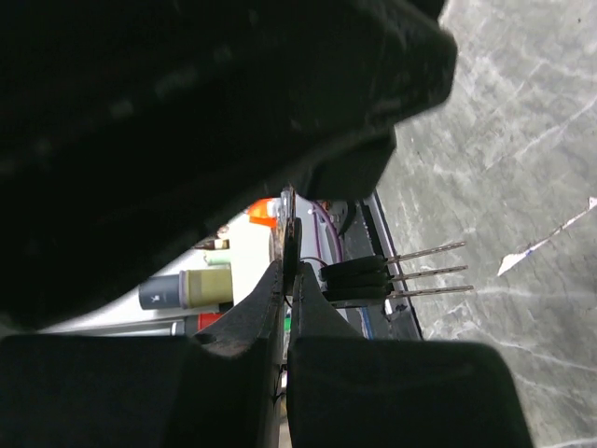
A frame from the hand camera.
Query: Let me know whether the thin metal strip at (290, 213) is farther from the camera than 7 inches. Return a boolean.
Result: False
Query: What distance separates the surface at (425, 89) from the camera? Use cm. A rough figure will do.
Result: I'd say 6 centimeters.
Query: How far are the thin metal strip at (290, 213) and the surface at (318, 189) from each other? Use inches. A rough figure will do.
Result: The distance is about 2 inches.
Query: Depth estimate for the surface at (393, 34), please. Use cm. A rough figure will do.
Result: 5 centimeters or so.
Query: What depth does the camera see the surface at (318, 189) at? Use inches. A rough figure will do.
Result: 3 inches, roughly.
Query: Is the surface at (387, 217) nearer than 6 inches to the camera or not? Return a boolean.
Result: False
